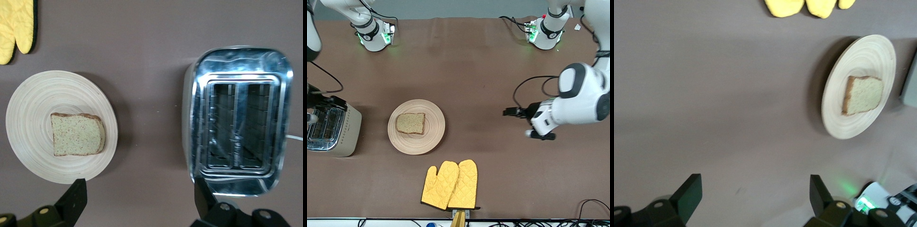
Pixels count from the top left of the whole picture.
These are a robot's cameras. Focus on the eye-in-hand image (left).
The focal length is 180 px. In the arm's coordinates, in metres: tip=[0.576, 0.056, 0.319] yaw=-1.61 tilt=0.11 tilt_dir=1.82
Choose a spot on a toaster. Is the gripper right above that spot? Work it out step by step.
Toaster: pixel (236, 118)
Going straight down, the gripper lands at: (160, 118)
Gap right in the picture ≈ 0.131 m
Gap up in the picture ≈ 0.032 m
Picture right, in the arm's axes = (cos(yaw), sin(yaw)) = (cos(-1.61), sin(-1.61)) = (-0.039, -0.999)
Picture up, in the arm's axes = (-sin(yaw), cos(yaw)) = (0.999, -0.039)
Move = gap right × picture right + gap up × picture up = 0.131 × (-0.039, -0.999) + 0.032 × (0.999, -0.039) = (0.027, -0.132) m
Target = tip + move = (0.576, 0.056) + (0.027, -0.132) = (0.603, -0.076) m
Distance to move = √(0.027² + (-0.132)²) = 0.135 m
Lined up (within 0.02 m)? 0.135 ≥ 0.02, so no
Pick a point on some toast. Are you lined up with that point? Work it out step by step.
Toast: pixel (75, 135)
Going straight down, the gripper lands at: (160, 118)
Gap right in the picture ≈ -0.220 m
Gap up in the picture ≈ -0.039 m
Picture right, in the arm's axes = (cos(yaw), sin(yaw)) = (cos(-1.61), sin(-1.61)) = (-0.039, -0.999)
Picture up, in the arm's axes = (-sin(yaw), cos(yaw)) = (0.999, -0.039)
Move = gap right × picture right + gap up × picture up = -0.220 × (-0.039, -0.999) + (-0.039) × (0.999, -0.039) = (-0.030, 0.221) m
Target = tip + move = (0.576, 0.056) + (-0.030, 0.221) = (0.546, 0.277) m
Distance to move = √((-0.030)² + 0.221²) = 0.223 m
Lined up (within 0.02 m)? 0.223 ≥ 0.02, so no
